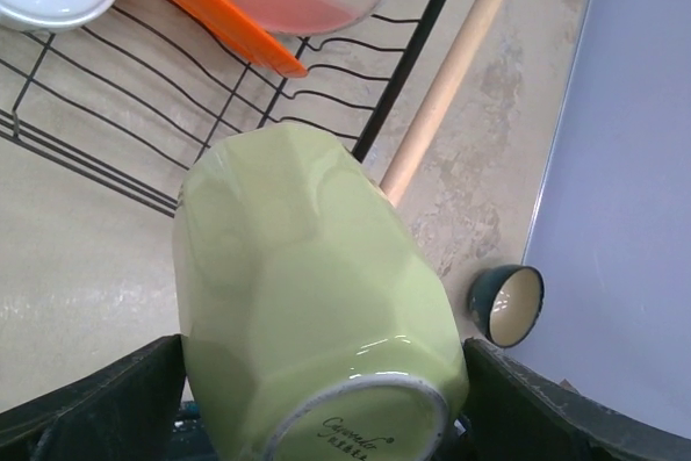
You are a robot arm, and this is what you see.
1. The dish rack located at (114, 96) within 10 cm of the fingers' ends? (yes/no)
no
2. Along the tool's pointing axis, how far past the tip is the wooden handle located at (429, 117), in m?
0.227
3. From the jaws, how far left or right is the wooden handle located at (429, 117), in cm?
6.3 to the right
